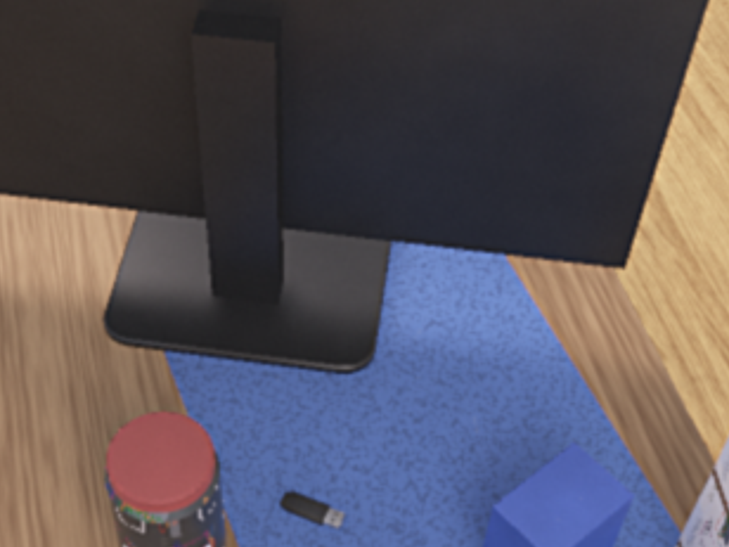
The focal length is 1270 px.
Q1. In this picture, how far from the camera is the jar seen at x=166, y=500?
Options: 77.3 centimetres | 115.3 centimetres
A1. 77.3 centimetres

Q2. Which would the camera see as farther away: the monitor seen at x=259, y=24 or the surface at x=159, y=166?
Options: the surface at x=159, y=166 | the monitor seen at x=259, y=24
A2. the surface at x=159, y=166

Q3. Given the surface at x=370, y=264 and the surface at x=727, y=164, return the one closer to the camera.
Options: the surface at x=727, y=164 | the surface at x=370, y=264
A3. the surface at x=370, y=264

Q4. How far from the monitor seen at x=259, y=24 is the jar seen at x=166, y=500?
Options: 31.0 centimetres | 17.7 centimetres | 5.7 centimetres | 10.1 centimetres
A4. 31.0 centimetres

